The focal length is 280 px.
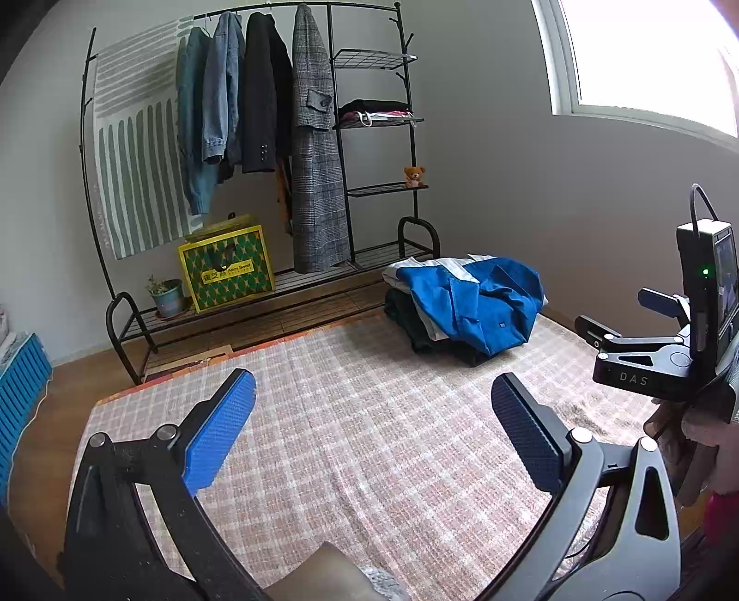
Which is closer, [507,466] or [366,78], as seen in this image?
[507,466]

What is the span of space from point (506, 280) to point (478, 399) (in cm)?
28.7

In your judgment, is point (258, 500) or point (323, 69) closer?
point (258, 500)

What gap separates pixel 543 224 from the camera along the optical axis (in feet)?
3.530

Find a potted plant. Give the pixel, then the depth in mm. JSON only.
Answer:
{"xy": [166, 296], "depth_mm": 929}

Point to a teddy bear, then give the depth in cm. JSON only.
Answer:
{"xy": [414, 176], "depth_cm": 121.5}

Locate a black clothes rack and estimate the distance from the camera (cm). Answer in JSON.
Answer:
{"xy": [336, 56], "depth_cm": 84.4}

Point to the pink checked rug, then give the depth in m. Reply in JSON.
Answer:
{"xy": [369, 439], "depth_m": 0.404}

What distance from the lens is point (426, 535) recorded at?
9.98 inches

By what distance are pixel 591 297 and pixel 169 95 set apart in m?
1.834

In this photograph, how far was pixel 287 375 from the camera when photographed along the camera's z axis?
21.56 inches

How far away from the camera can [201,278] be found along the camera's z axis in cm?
93.8

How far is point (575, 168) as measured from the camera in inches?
32.81

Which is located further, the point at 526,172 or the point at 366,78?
the point at 366,78

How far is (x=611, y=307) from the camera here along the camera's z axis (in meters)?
0.834

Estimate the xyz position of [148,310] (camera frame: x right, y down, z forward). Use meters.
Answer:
(-1.050, 0.078, 1.050)

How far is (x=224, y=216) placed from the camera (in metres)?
1.123

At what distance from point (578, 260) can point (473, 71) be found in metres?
1.074

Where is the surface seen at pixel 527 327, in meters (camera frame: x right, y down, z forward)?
(0.321, 0.068, 0.519)

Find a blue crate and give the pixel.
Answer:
(23, 397)

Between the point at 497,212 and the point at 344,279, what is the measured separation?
923mm

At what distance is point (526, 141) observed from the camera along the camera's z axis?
1.000 meters

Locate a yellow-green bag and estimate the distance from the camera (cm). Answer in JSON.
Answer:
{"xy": [226, 268], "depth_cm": 96.4}
